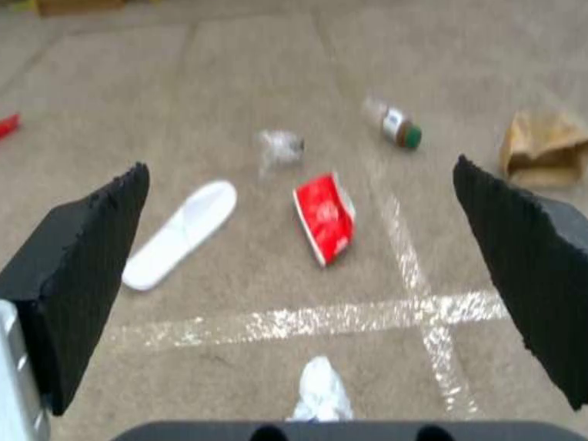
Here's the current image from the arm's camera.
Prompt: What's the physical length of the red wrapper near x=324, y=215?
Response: ~15 cm.

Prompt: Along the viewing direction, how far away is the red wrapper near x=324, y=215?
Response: ~73 cm.

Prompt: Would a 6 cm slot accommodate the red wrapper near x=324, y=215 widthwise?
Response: No.

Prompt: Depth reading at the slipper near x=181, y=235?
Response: ~76 cm.

